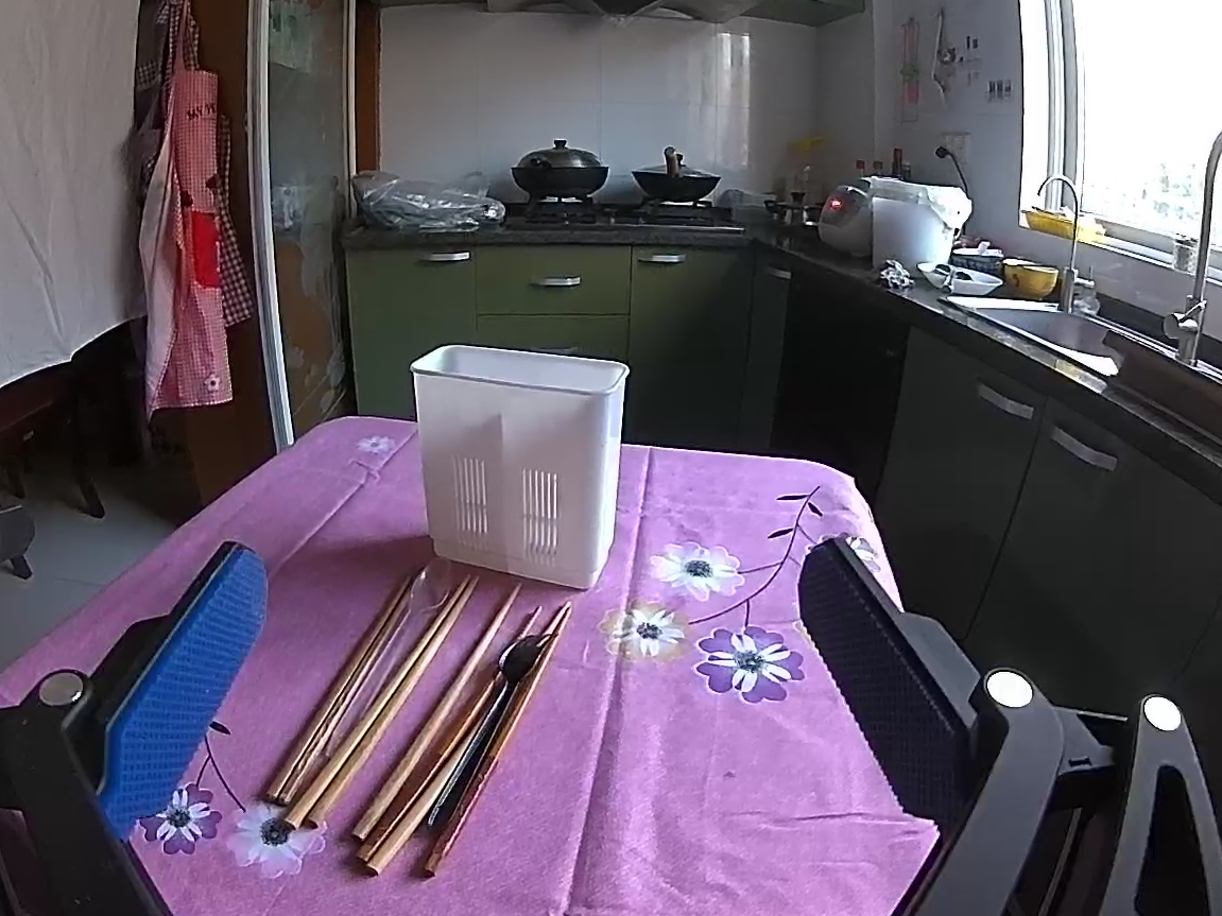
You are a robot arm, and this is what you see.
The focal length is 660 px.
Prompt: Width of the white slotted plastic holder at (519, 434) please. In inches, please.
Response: ~5.5 inches

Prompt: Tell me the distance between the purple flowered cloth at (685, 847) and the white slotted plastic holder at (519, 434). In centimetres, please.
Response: ~27.4 centimetres

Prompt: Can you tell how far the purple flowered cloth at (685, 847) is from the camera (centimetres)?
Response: ~24.8 centimetres

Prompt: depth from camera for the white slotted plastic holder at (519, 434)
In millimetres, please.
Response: ~429 millimetres

